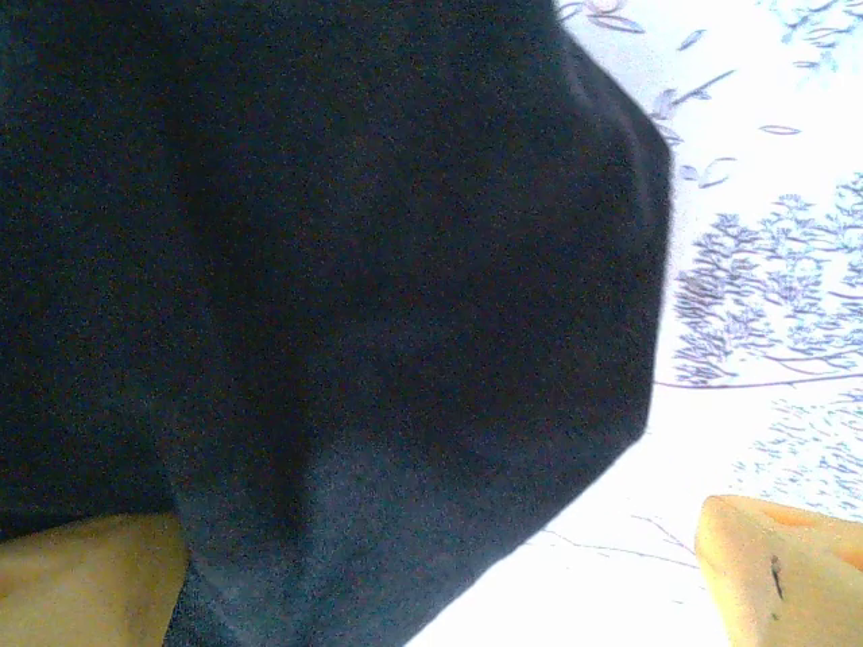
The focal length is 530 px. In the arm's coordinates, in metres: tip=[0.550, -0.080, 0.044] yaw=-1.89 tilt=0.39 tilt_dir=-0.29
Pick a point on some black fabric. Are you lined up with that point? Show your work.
Black fabric: at (333, 250)
Where the gripper would land: (441, 494)
Offset right in the image ≈ -0.021 m
Offset up in the image ≈ 0.050 m
Image right, in the arm's axes = (cos(yaw), sin(yaw)) = (cos(-1.89), sin(-1.89)) = (-0.314, -0.949)
Image up, in the arm's axes = (-sin(yaw), cos(yaw)) = (0.949, -0.314)
Move = offset right × image right + offset up × image up = -0.021 × (-0.314, -0.949) + 0.050 × (0.949, -0.314) = (0.054, 0.004) m
Target = tip + move = (0.550, -0.080) + (0.054, 0.004) = (0.604, -0.076) m
Distance to move = √(0.054² + 0.004²) = 0.054 m
Lined up (within 0.02 m)? 0.054 ≥ 0.02, so no
